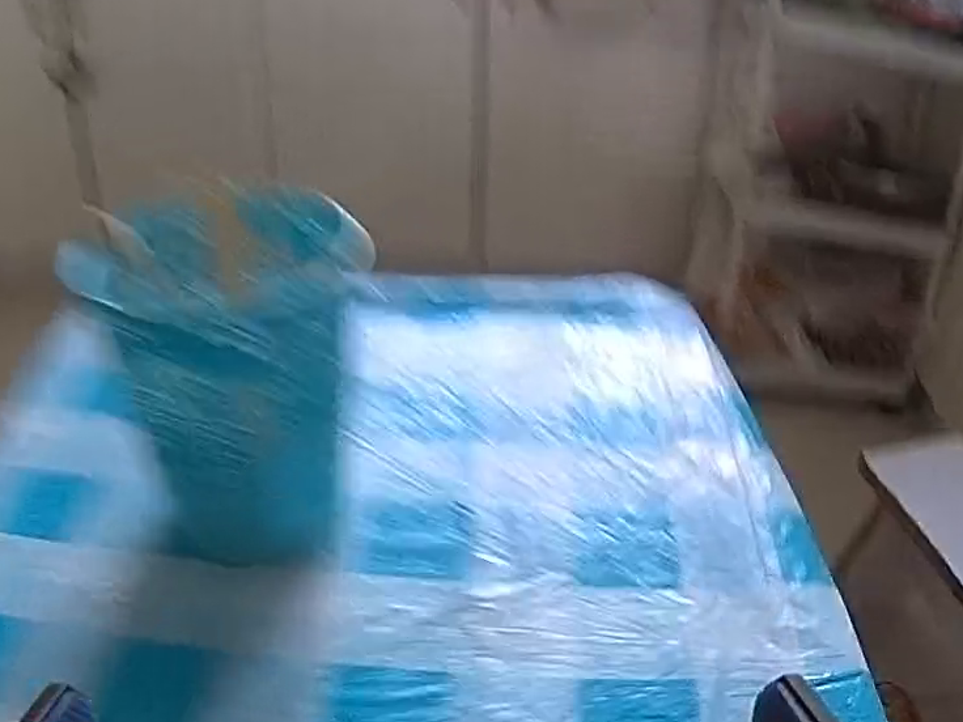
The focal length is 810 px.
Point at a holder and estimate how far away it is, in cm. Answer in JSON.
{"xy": [229, 402], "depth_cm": 32.1}
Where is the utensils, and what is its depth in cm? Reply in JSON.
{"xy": [229, 217], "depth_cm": 38.4}
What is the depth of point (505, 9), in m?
1.088
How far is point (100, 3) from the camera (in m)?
1.128
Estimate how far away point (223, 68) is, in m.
1.202
